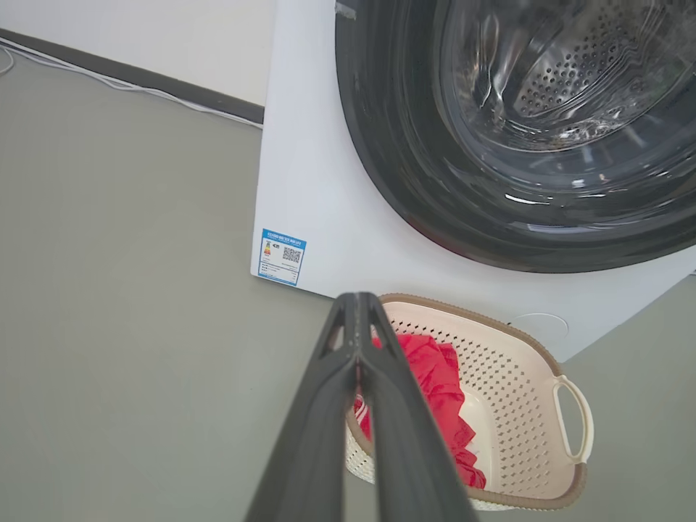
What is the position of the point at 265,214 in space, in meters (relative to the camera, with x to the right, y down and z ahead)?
(-0.119, -0.068, 0.509)

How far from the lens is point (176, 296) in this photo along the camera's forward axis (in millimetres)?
568

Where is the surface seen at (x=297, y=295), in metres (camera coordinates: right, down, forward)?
(-0.089, 0.059, 0.622)

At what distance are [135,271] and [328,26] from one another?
475 millimetres

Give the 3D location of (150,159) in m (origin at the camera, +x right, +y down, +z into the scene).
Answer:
(-0.419, -0.217, 0.747)

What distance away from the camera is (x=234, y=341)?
54.5 cm

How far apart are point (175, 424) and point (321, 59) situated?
1.537 ft

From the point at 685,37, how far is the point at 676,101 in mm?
67

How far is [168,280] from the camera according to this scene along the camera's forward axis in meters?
0.582

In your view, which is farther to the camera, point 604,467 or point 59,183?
point 59,183

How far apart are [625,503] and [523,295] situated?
0.370 metres

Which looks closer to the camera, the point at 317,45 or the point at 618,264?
the point at 317,45

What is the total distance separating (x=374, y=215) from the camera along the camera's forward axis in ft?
1.588

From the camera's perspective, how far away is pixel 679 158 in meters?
0.353

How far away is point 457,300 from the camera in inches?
22.98

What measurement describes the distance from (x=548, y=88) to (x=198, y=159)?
0.695 meters

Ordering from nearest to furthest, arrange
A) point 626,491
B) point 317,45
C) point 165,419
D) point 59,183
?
point 317,45 → point 165,419 → point 626,491 → point 59,183

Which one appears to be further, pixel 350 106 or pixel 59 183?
pixel 59 183

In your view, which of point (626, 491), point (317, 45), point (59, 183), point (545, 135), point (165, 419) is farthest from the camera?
point (59, 183)

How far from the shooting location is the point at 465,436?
469 millimetres

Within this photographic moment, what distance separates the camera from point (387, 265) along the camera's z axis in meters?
0.550

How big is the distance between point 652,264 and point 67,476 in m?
0.784

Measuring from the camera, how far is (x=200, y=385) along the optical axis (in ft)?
1.621
